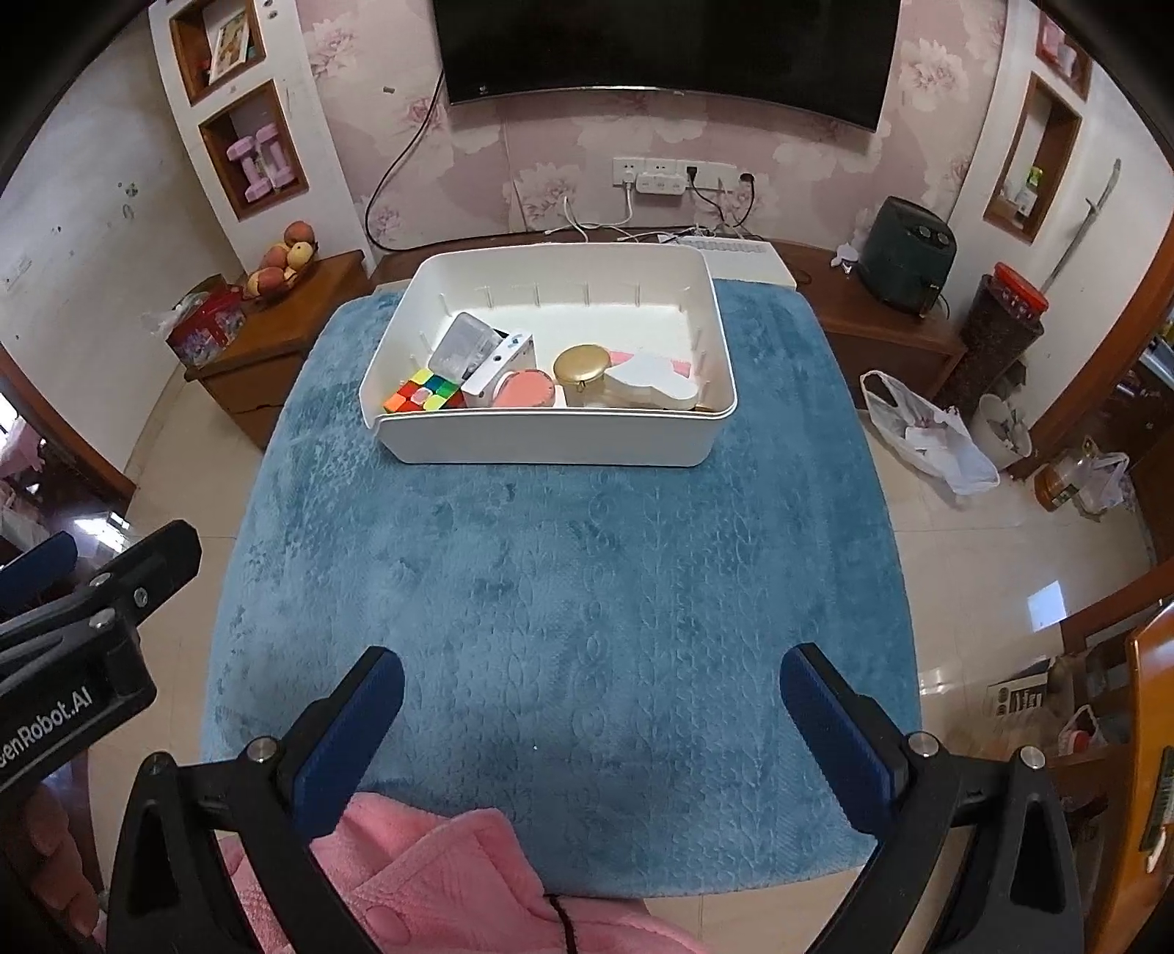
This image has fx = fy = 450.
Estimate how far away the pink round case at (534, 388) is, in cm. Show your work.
Physical span: about 4.7 cm
Endpoints: (500, 388), (554, 388)
Span in pixels = 554 - 500 = 54 px
Distance from the camera = focal length * physical span / span in pixels = 450 * 4.7 / 54 = 39.2 cm
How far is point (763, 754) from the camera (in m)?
0.28
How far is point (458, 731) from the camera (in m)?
0.30
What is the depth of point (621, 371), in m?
0.38
